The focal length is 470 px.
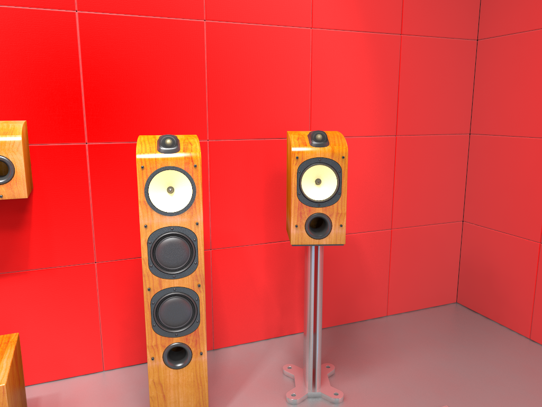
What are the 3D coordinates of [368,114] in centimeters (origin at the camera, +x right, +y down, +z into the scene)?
(49, -45, 235)

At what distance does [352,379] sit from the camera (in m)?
2.01

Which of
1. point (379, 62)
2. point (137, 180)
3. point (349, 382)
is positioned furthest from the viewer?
point (379, 62)

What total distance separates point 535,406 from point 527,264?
75 cm

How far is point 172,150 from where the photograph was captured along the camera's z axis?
150 cm

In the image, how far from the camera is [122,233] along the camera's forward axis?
200 centimetres

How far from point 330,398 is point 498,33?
196 centimetres

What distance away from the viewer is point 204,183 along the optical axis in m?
2.09

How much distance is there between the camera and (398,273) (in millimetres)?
2606

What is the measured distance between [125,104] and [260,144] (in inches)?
24.2

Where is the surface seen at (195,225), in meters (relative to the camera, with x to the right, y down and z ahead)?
(-0.25, 0.07, 1.55)

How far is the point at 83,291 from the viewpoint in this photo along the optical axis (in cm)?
198

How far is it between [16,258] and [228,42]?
4.07 feet

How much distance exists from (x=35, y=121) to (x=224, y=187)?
0.81m

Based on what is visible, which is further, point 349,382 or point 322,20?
point 322,20

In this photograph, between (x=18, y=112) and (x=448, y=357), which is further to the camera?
(x=448, y=357)

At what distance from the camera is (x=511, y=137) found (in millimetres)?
2374

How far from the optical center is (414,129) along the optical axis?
8.11ft

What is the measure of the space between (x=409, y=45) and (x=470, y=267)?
1.29 m

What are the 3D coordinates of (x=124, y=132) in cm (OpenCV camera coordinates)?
(-60, -29, 193)

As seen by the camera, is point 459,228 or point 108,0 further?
point 459,228

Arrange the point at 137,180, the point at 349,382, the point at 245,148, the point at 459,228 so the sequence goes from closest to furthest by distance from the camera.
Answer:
1. the point at 137,180
2. the point at 349,382
3. the point at 245,148
4. the point at 459,228

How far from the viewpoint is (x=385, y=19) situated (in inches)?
90.2
